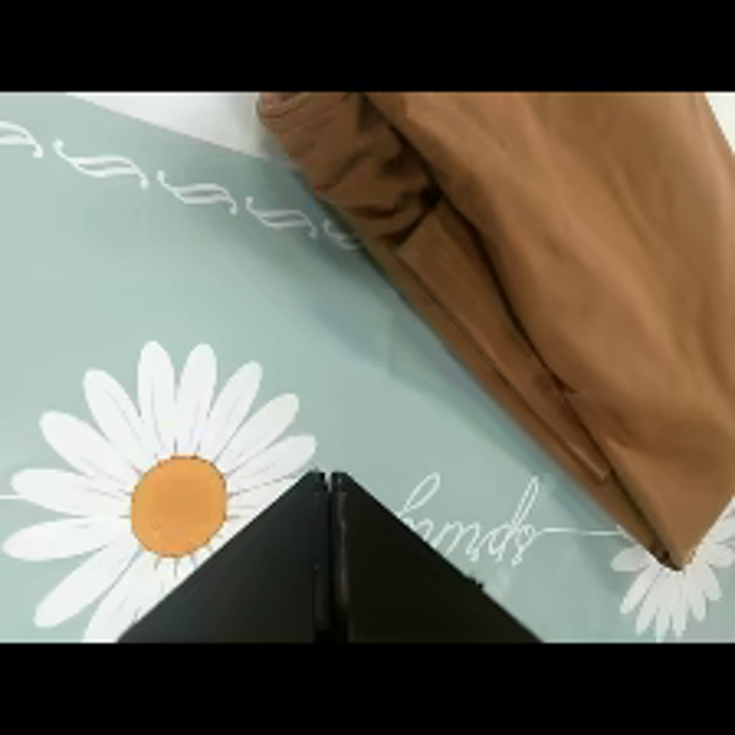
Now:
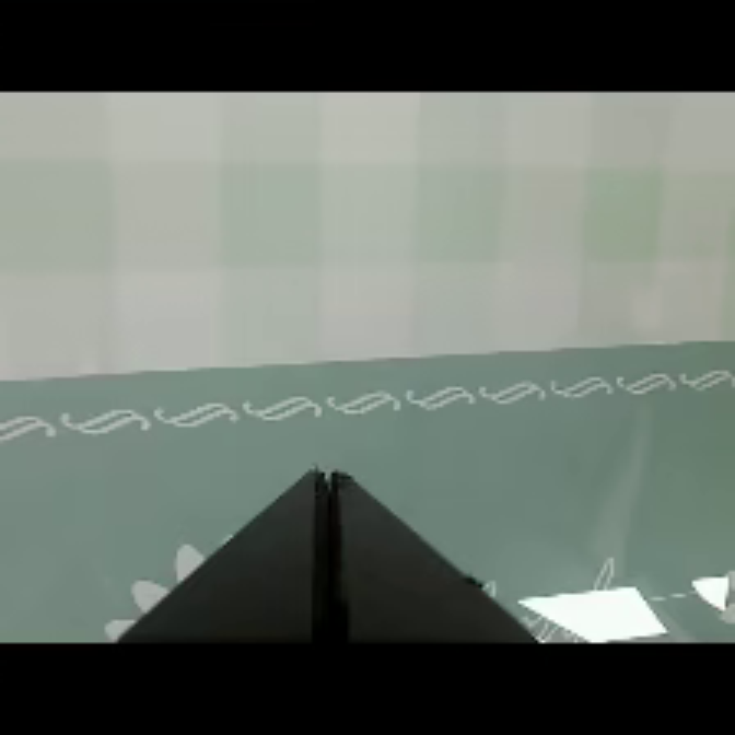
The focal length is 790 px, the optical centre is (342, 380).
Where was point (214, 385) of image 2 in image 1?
[222, 167]
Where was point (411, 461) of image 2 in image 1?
[389, 318]
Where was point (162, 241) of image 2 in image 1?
out of view
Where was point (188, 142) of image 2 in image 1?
out of view
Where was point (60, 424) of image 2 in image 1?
[51, 148]
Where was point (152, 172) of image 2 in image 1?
out of view
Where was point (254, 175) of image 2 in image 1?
out of view
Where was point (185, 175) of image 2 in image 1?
out of view
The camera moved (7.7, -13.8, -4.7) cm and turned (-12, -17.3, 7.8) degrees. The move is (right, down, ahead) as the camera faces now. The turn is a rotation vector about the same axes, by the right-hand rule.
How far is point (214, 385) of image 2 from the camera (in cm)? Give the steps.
In image 1: (222, 167)
Lens distortion: small
With the camera's turn undone = (222, 167) rotated by (12, 17.3, -7.8) degrees = (420, -19)
Shift in y = -19 − 385 = -404 px
Pixels from centre = -19 − 380 = -399 px
Depth = (focal length × move down − pixels from centre × move ahead) ÷ shift = (790 × (-13.8) − (-399) × (-4.7)) ÷ (-404) = (-10902 − 1875.3) ÷ (-404) = -12777.3 ÷ (-404) = 31.6 cm
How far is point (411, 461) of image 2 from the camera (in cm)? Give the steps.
In image 1: (389, 318)
Lens distortion: small
With the camera's turn undone = (389, 318) rotated by (12, 17.3, -7.8) degrees = (626, 111)
Shift in y = 111 − 461 = -350 px
Pixels from centre = 111 − 380 = -269 px
Depth = (focal length × move down − pixels from centre × move ahead) ÷ shift = (790 × (-13.8) − (-269) × (-4.7)) ÷ (-350) = (-10902 − 1264.3) ÷ (-350) = -12166.3 ÷ (-350) = 34.8 cm
